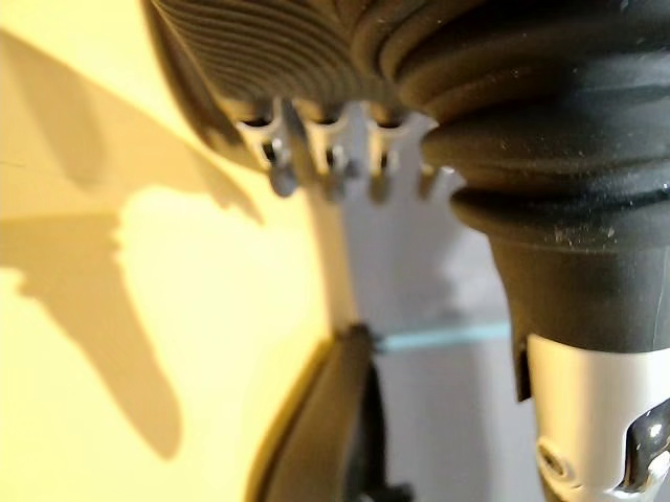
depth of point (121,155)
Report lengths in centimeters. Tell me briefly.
Measured from the camera, point (121,155) is 10.6 centimeters away.

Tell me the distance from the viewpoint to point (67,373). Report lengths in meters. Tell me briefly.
From the lens, point (67,373) is about 0.072 meters away.

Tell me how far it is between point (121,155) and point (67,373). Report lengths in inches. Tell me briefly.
Between point (121,155) and point (67,373), the distance is 2.8 inches.

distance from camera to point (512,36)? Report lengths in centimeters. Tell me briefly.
The distance from the camera to point (512,36) is 4.4 centimeters.

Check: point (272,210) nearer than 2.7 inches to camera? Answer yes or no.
no

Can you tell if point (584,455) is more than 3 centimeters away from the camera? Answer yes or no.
yes

